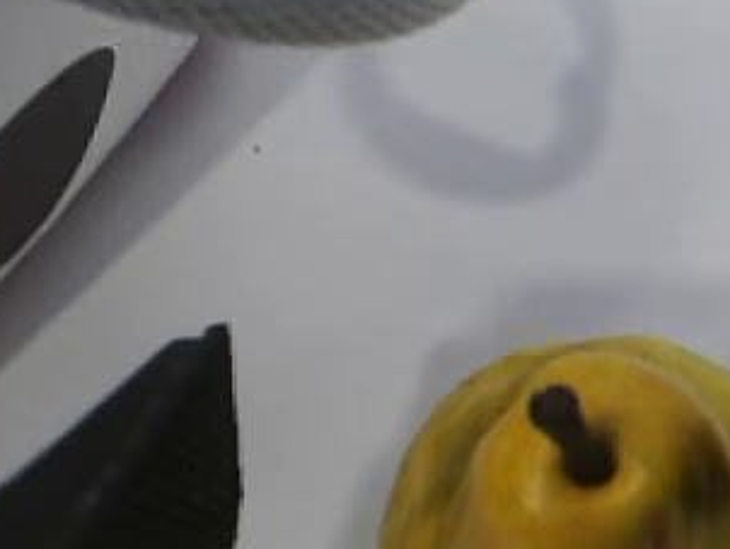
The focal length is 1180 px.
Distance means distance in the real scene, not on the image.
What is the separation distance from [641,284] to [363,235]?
62 millimetres

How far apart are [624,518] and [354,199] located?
0.159 metres

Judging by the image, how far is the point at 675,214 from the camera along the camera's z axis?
264mm

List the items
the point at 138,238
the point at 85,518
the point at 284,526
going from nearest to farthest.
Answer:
the point at 85,518 < the point at 284,526 < the point at 138,238

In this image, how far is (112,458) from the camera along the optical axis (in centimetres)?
9.6

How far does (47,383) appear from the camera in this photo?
24.1 cm

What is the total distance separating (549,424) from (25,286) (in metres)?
0.166

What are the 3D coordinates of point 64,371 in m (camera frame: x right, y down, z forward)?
(-0.058, 0.018, 0.243)

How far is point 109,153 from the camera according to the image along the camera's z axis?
0.944ft

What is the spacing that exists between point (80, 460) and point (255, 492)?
12.7 cm

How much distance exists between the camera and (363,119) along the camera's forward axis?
0.962 ft

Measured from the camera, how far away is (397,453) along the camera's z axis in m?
0.224

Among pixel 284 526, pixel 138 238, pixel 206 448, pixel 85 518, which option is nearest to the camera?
pixel 85 518

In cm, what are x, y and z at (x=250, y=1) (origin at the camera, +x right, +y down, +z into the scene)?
(-1.1, -2.6, 11.4)

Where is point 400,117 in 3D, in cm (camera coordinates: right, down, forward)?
(0.8, -3.9, 29.4)

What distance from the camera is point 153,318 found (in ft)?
0.826

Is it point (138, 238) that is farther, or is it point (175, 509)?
point (138, 238)

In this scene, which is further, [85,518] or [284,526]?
[284,526]

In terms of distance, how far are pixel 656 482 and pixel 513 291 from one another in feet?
0.421

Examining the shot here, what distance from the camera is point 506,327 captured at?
24.4 cm

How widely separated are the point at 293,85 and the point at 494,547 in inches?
7.51

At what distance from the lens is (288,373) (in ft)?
0.786
